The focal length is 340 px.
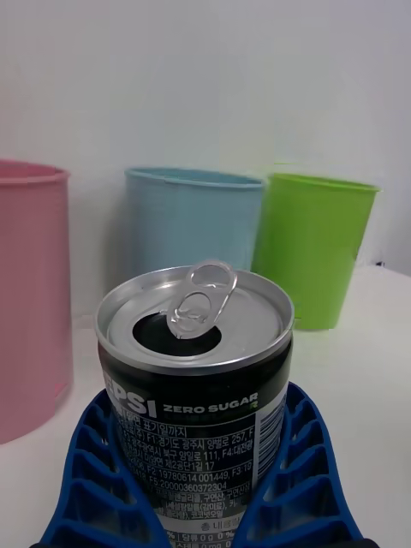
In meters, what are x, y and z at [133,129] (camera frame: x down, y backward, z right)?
(-0.182, -0.417, -0.088)

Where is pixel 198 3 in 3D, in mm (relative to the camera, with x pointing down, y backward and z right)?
(-327, -400, -7)

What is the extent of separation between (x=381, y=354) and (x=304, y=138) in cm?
37.1

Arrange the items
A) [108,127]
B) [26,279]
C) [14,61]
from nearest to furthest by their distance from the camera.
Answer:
[26,279]
[14,61]
[108,127]

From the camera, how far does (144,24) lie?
378 mm

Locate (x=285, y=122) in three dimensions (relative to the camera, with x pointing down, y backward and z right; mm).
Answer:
(-247, -541, 131)

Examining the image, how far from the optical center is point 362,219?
475 mm

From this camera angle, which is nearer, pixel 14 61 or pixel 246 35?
pixel 14 61

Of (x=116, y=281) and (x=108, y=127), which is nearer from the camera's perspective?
(x=108, y=127)

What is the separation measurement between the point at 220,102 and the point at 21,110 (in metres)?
0.253

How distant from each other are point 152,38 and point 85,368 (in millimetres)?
395

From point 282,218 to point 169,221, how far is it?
0.220 meters

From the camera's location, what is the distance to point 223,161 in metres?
0.504

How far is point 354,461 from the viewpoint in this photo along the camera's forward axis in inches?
12.07

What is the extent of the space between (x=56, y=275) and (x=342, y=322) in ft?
1.514

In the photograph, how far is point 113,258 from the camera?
467 millimetres

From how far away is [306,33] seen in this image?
49.9cm

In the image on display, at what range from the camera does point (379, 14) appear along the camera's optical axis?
56.0cm

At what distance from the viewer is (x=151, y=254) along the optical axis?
13.88 inches

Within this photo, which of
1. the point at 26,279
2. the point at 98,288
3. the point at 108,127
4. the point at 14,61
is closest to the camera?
the point at 26,279

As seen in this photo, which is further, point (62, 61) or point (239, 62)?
point (239, 62)

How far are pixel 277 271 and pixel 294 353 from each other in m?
0.125

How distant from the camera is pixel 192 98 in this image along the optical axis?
442 mm
